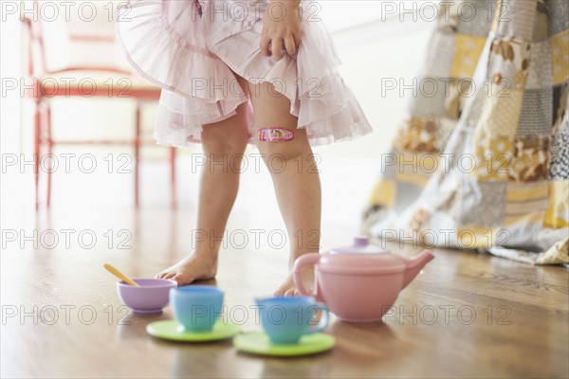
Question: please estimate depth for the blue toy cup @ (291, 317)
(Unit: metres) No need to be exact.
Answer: 1.3m.

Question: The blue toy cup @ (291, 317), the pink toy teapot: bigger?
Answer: The pink toy teapot.

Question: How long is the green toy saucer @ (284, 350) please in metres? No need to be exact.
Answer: 0.1m.

